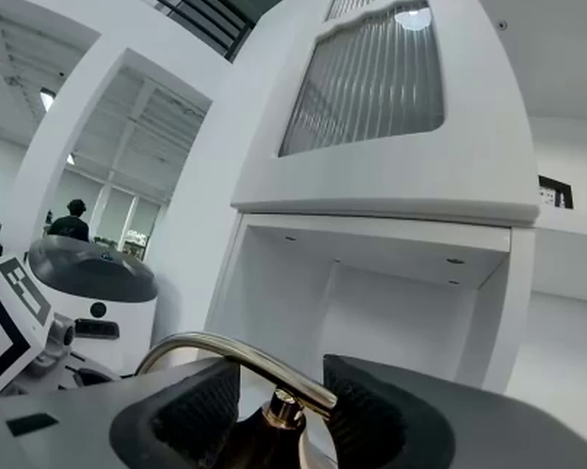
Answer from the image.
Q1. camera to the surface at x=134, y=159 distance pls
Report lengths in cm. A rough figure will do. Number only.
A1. 306

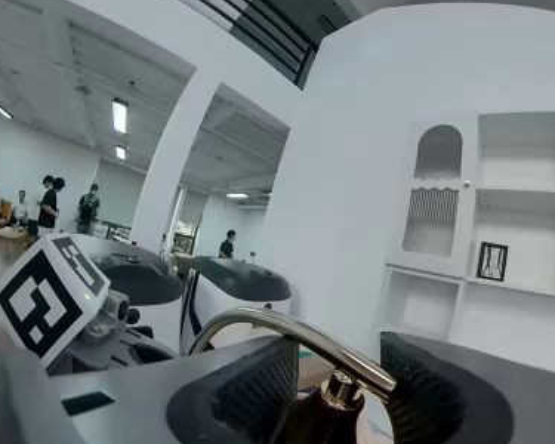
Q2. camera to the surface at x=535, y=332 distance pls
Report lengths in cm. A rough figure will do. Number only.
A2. 40

